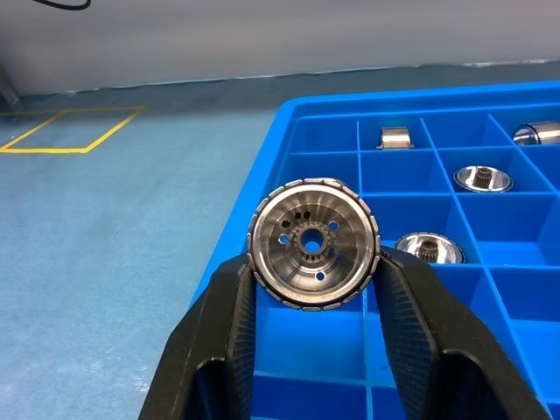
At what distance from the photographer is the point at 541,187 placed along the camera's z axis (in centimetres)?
19.6

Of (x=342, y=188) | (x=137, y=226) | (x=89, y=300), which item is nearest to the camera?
(x=342, y=188)

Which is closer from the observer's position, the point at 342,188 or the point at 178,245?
the point at 342,188

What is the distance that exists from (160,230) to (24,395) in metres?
0.14

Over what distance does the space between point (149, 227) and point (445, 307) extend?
0.851 feet

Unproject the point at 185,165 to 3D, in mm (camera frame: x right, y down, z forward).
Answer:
(-103, -49, 370)

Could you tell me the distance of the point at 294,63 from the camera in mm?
531

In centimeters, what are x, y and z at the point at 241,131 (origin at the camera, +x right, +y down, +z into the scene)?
(-5.0, -9.9, 42.7)

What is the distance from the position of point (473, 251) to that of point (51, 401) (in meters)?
0.22

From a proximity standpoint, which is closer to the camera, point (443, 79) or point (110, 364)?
point (110, 364)

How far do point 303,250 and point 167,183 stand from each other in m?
0.27

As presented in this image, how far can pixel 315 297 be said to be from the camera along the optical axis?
9.6cm

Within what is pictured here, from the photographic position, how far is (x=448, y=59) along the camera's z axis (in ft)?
1.58

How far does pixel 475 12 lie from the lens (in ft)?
1.43

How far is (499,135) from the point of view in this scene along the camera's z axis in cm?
23.6

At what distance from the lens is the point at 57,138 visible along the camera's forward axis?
0.48 meters

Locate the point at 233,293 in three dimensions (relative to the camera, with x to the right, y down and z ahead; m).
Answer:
(-0.011, 0.019, 0.080)

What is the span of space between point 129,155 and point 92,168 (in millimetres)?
44

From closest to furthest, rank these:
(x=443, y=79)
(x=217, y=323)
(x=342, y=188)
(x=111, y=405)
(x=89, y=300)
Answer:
(x=217, y=323)
(x=342, y=188)
(x=111, y=405)
(x=89, y=300)
(x=443, y=79)

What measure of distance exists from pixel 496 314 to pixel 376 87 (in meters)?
0.41

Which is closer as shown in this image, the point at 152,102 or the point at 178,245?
the point at 178,245

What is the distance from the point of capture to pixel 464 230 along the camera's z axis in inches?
7.11

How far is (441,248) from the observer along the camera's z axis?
181 mm
